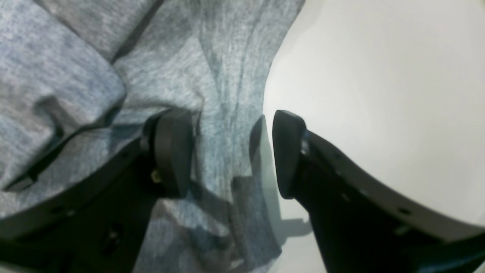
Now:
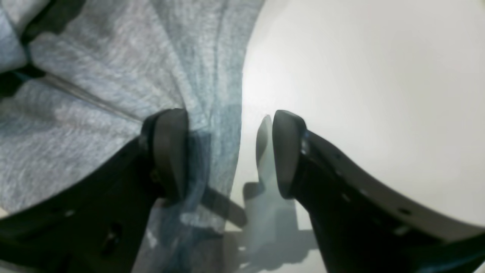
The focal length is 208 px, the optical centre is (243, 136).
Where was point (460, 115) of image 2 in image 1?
[415, 93]
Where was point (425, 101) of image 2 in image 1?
[383, 79]
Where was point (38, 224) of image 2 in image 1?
on the gripper
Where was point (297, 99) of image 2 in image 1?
hidden
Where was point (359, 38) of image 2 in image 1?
[320, 16]
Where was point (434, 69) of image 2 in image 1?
[392, 48]
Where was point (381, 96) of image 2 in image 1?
[341, 75]
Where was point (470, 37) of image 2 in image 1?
[426, 16]
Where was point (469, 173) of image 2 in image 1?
[423, 148]
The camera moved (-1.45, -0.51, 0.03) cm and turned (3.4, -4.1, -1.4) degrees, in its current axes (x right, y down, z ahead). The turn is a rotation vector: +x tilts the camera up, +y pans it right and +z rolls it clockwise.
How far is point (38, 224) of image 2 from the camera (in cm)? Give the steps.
Same point in image 1: it moves with the camera, so can't triangulate
Estimated depth ≈ 4.6 cm
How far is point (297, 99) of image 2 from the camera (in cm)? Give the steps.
Same point in image 1: hidden, so can't triangulate
Estimated depth ≈ 13.5 cm
